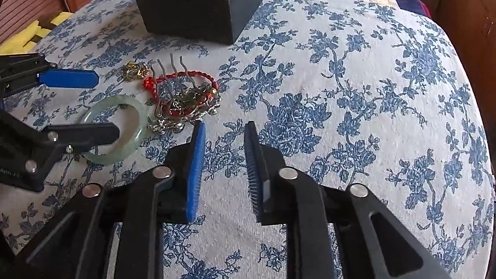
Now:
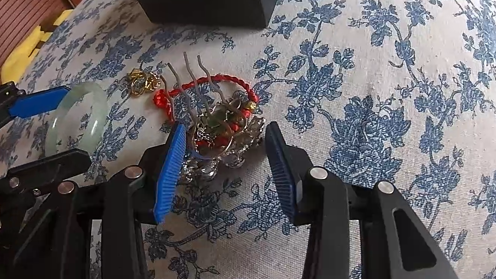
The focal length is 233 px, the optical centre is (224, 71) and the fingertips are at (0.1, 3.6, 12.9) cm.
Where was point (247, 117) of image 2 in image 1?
[208, 98]
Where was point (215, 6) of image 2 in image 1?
[197, 24]
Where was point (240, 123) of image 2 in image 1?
[203, 100]
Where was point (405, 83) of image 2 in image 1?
[331, 88]
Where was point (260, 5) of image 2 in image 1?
[230, 28]
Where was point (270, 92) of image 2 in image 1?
[228, 85]
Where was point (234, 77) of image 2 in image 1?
[204, 73]
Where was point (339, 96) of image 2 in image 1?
[277, 92]
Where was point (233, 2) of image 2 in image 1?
[211, 23]
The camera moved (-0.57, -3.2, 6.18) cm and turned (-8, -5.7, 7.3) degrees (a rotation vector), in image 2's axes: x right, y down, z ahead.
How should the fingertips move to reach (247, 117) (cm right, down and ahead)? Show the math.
Match in image 1: (208, 98)
Lens distortion: small
Without the rotation = (208, 98) rotated by (8, 5.7, -7.3) degrees = (233, 66)
Disparity in y = 66 - 117 = -51 px
Pixels from centre = 66 - 71 = -5 px
Depth = (focal length × move down - pixels from centre × move ahead) / disparity = (233 × (-3.2) - (-5) × 6.18) / (-51) = (-745.6 - (-30.9)) / (-51) = -714.7 / (-51) = 14.0 cm
Right of the camera = (x - centre x) × depth / focal length = (247 - 224) × 14.0 / 233 = 1.4 cm
Down from the camera = (y - centre y) × depth / focal length = (117 - 71) × 14.0 / 233 = 2.8 cm
Offset = (right, down, depth) - fingertips = (1.4, 2.8, 14.0) - (0.1, 3.6, 12.9) = (1.3, -0.8, 1.1) cm
Would the fingertips close on that exact spot? maybe
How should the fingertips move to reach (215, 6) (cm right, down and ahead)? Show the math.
Match in image 1: (197, 24)
Lens distortion: small
Without the rotation = (197, 24) rotated by (8, 5.7, -7.3) degrees = (212, -8)
Disparity in y = -8 - 6 = -14 px
Pixels from centre = -8 - 71 = -79 px
Depth = (focal length × move down - pixels from centre × move ahead) / disparity = (233 × (-3.2) - (-79) × 6.18) / (-14) = (-745.6 - (-488.22)) / (-14) = -257.38 / (-14) = 18.4 cm
Right of the camera ≈ -0.8 cm
Down from the camera ≈ -5.3 cm
Offset = (right, down, depth) - fingertips = (-0.8, -5.3, 18.4) - (0.1, 3.6, 12.9) = (-0.9, -8.9, 5.5) cm
Would the fingertips close on that exact spot? no
